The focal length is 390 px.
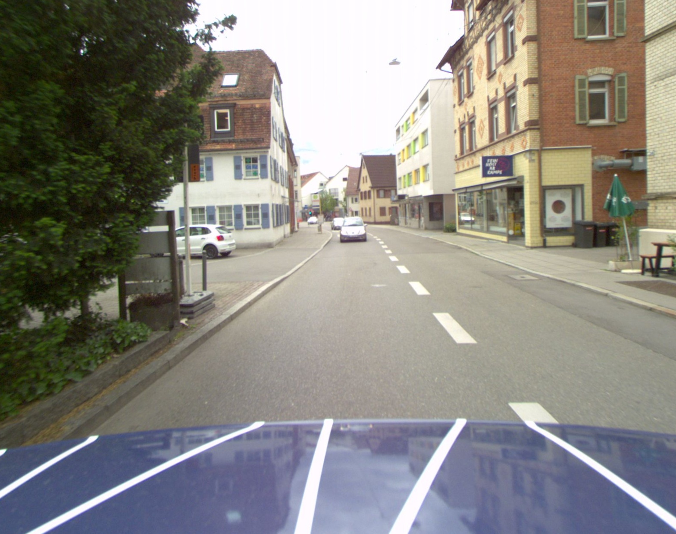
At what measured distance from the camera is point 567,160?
1499 centimetres

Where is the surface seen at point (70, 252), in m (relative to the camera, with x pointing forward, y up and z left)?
(2.93, 0.12, 2.03)

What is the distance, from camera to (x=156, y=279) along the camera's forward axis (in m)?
5.13

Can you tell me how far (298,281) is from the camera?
431 inches

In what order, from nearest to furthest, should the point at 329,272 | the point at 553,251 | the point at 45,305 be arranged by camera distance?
1. the point at 45,305
2. the point at 329,272
3. the point at 553,251

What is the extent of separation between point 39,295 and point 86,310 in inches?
31.1

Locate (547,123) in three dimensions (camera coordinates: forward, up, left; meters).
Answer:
(14.82, 5.56, -8.09)

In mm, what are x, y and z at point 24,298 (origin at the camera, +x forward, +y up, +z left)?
(2467, -192, 1977)

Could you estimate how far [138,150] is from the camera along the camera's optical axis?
136 inches

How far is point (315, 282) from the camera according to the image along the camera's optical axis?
10657 mm

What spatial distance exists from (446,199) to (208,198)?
1965 centimetres

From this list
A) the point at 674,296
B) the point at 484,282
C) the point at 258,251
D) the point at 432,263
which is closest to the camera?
the point at 674,296

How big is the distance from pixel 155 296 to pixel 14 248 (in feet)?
9.02

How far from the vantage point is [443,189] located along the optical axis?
31.9 metres

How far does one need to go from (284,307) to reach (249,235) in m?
14.5

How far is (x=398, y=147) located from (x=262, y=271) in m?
39.5

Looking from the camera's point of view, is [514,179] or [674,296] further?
[514,179]

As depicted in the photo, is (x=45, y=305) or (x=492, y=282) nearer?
(x=45, y=305)

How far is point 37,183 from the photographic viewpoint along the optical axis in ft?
8.19

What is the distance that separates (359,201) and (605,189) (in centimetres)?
5814

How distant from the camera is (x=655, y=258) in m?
9.51

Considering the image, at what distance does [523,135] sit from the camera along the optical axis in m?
15.6

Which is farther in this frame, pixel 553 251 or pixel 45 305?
pixel 553 251
